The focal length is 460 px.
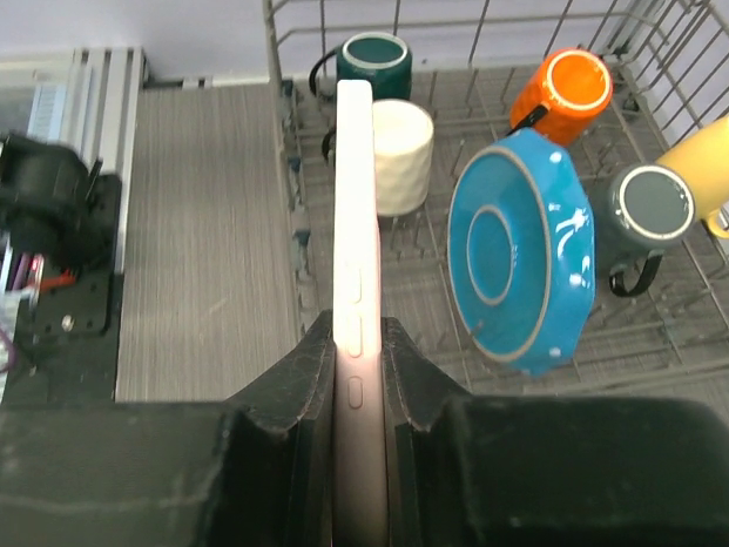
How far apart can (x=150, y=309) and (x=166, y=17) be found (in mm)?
393

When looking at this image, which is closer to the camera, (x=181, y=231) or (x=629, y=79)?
(x=181, y=231)

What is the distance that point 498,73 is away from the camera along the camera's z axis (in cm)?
64.7

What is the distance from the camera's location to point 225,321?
0.483 meters

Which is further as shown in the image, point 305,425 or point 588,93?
point 588,93

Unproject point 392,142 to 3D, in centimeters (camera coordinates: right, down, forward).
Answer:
(2.6, -12.3, 43.0)

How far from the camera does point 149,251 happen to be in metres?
0.511

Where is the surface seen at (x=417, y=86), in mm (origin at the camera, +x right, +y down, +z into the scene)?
(72, -254, 619)

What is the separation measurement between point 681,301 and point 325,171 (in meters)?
0.439

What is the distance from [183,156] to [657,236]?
522 mm

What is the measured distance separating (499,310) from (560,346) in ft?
0.202

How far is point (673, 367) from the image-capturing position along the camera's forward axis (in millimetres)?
485

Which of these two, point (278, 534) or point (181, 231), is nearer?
point (278, 534)

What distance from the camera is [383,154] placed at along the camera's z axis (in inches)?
16.77

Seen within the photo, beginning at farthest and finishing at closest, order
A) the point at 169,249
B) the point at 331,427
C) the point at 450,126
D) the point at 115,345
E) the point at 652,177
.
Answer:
the point at 450,126
the point at 169,249
the point at 115,345
the point at 652,177
the point at 331,427

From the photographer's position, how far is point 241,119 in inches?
23.34

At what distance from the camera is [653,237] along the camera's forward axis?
40.4 cm

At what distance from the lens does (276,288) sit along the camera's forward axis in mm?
501

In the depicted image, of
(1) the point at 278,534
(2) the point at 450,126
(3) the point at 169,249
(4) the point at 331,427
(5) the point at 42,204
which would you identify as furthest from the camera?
(2) the point at 450,126

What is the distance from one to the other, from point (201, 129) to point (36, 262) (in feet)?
0.794

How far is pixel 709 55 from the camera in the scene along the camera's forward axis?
51.5 cm

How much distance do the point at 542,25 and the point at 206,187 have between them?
1.677 feet

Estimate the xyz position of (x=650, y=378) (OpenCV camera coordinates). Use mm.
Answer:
(303, 111, 481)
